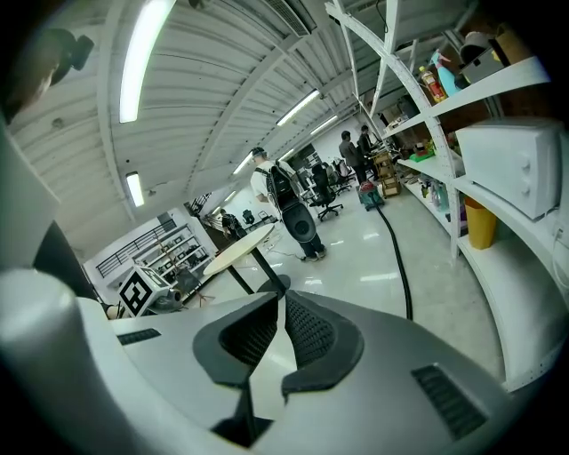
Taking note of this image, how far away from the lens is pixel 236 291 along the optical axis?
220.1 centimetres

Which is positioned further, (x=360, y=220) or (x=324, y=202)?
(x=324, y=202)

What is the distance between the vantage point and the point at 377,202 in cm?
209.9

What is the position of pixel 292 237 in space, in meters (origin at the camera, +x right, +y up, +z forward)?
(0.244, -0.336, 3.225)

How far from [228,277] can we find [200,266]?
47.26 inches

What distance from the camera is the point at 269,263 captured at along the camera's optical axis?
2.547m

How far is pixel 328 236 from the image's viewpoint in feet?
7.398

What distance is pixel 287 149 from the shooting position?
5.841 metres

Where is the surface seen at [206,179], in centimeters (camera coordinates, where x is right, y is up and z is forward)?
(-255.3, 149.2, 410.1)

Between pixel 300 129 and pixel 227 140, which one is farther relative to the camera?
pixel 300 129

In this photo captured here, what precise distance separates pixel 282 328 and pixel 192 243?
3.833m

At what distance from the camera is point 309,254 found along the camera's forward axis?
5.963ft

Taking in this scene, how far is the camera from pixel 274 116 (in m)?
3.140

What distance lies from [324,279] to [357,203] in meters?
2.198

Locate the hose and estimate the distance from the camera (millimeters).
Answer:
(397,254), 1030 millimeters

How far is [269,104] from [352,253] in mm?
3504

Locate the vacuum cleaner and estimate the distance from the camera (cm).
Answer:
[369,195], 210.2 cm

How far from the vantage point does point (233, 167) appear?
4.520 m

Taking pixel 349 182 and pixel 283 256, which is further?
pixel 349 182
